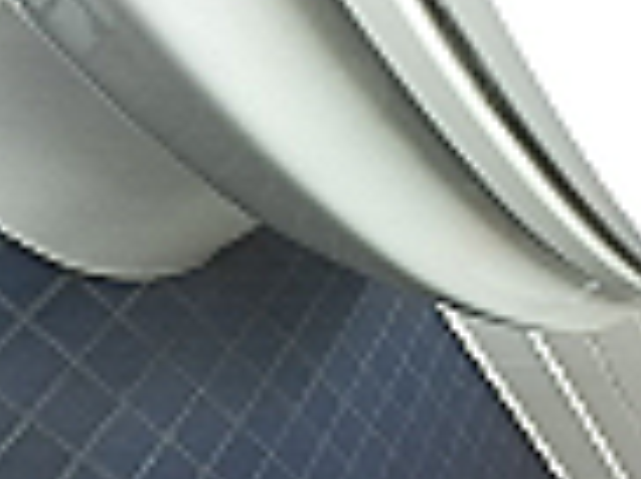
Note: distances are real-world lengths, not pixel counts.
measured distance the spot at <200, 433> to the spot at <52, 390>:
13.5 centimeters.
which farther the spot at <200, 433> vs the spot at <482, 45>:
The spot at <200, 433>.
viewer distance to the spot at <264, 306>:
66.4 centimeters.
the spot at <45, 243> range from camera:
50.2 centimeters.
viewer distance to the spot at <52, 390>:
51.4 centimeters.
